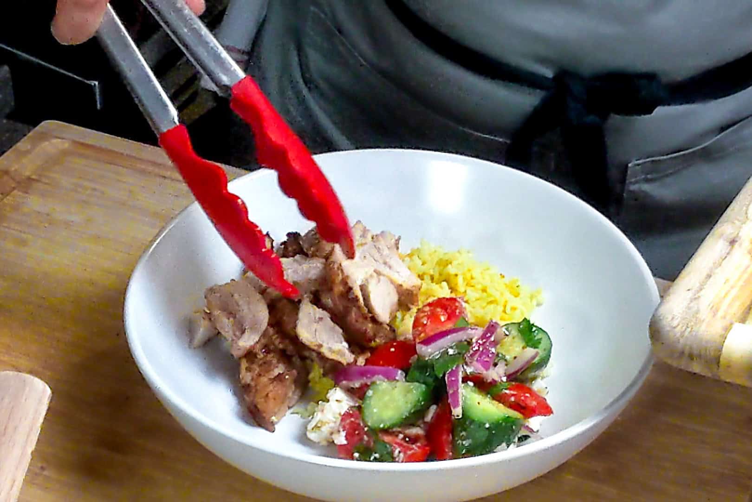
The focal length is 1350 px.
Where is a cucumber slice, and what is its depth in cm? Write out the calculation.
Location: (483, 425)
Endpoints: (453, 439), (514, 410)
Apparent span = √((514 − 453)² + (439 − 410)²) = 68 px
Real span ≈ 3.0 cm
Depth = focal length × real span ÷ apparent span = 1350 × 3.0 ÷ 68 = 59.6 cm
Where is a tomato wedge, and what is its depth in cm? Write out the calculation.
Location: (523, 400)
Endpoints: (498, 391), (553, 412)
Apparent span = √((553 − 498)² + (412 − 391)²) = 59 px
Real span ≈ 2.7 cm
Depth = focal length × real span ÷ apparent span = 1350 × 2.7 ÷ 59 = 61.8 cm
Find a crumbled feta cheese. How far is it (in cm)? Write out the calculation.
Location: (329, 417)
Endpoints: (316, 442), (344, 391)
Apparent span = √((344 − 316)² + (442 − 391)²) = 58 px
Real span ≈ 2.7 cm
Depth = focal length × real span ÷ apparent span = 1350 × 2.7 ÷ 58 = 62.8 cm
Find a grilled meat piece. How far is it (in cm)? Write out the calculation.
Location: (271, 379)
Endpoints: (267, 430), (276, 330)
Apparent span = √((276 − 267)² + (430 − 330)²) = 100 px
Real span ≈ 4.9 cm
Depth = focal length × real span ÷ apparent span = 1350 × 4.9 ÷ 100 = 66.2 cm
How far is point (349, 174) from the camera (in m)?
0.778
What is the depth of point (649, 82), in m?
0.822
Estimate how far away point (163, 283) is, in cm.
69.8
